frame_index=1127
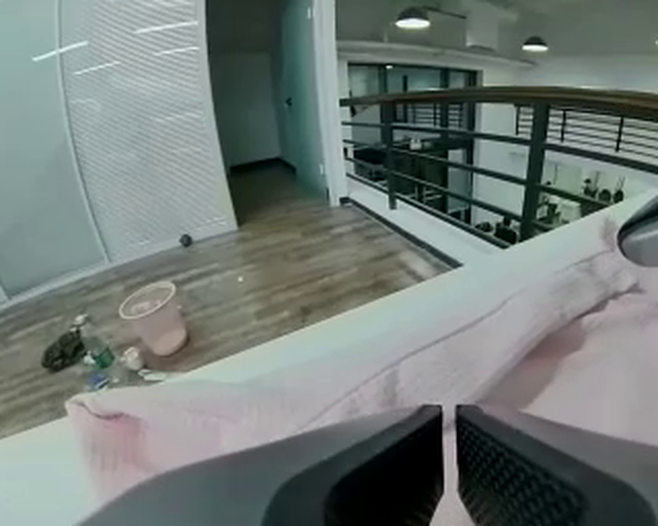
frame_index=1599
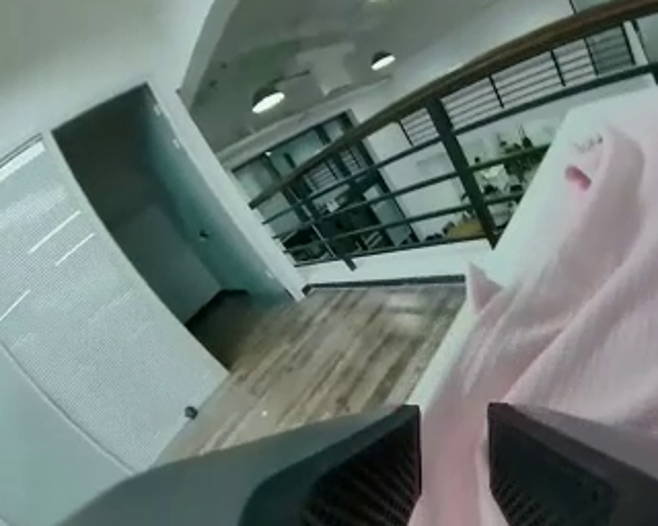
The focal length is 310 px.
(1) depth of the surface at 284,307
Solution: 3.22 meters
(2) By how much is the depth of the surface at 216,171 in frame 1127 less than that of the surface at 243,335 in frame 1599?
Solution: 0.60 meters
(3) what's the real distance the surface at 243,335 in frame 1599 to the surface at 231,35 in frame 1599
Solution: 4.23 meters
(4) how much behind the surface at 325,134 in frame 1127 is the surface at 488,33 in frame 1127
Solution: 1.19 meters
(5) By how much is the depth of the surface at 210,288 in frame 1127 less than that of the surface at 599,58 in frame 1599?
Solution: 1.87 meters
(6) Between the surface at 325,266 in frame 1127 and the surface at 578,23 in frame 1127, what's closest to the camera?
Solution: The surface at 325,266 in frame 1127
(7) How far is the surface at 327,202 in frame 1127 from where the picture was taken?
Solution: 3.21 meters
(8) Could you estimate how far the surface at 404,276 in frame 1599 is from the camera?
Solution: 1.97 meters
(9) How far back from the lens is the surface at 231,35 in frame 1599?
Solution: 4.24 meters
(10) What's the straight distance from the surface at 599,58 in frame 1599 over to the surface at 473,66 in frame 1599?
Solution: 6.66 meters
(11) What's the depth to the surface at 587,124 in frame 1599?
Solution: 0.39 meters
